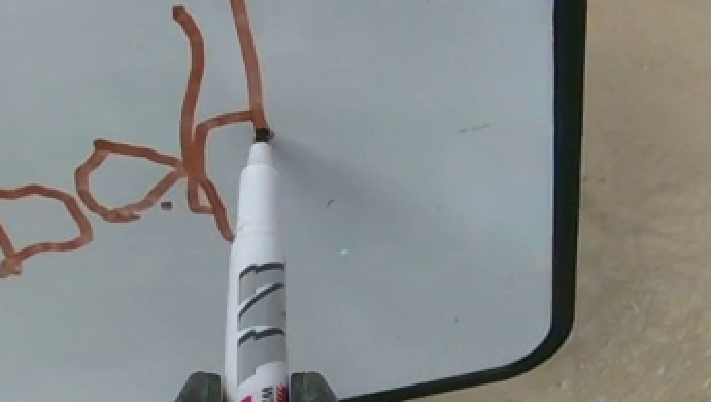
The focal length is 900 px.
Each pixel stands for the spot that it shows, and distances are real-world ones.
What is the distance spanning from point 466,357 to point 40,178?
123 mm

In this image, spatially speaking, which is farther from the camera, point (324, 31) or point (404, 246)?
point (404, 246)

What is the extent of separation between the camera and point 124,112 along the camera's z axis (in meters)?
0.177

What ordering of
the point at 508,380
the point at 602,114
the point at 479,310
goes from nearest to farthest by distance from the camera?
1. the point at 479,310
2. the point at 508,380
3. the point at 602,114

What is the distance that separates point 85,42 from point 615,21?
0.660ft

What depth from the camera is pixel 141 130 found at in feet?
0.593

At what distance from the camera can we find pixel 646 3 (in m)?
0.314

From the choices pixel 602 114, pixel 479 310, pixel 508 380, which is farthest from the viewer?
pixel 602 114

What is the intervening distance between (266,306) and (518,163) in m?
0.079

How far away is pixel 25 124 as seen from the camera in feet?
0.575

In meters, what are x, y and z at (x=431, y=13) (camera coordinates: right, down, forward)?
(0.014, -0.034, 0.174)

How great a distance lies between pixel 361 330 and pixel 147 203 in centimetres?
6.9

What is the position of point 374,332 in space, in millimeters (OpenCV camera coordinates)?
(4, 35, 233)

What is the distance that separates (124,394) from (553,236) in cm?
11.8

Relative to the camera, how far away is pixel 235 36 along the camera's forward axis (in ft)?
0.560

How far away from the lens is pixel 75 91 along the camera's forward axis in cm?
17.3

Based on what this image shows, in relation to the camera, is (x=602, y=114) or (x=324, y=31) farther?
(x=602, y=114)

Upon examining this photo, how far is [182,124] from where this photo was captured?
18.1 cm

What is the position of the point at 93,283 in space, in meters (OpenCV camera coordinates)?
(-0.062, 0.019, 0.206)

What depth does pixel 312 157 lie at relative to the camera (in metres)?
0.192

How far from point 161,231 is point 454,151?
0.067 m

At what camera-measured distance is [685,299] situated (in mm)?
291
